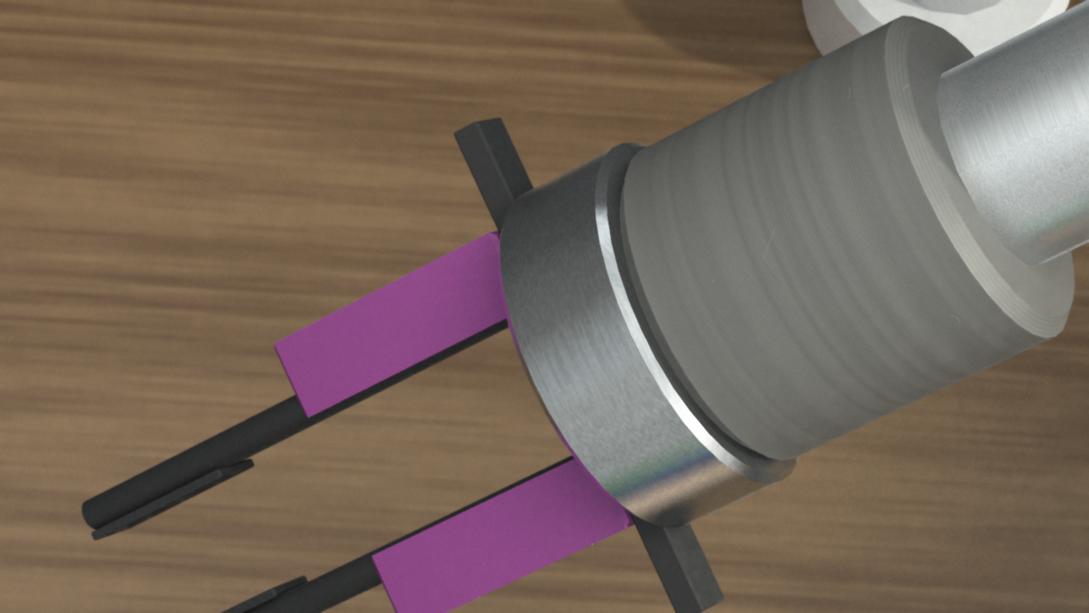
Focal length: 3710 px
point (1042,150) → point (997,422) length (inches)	11.8
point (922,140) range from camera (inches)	26.5
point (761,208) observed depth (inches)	27.0
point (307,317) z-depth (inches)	37.8
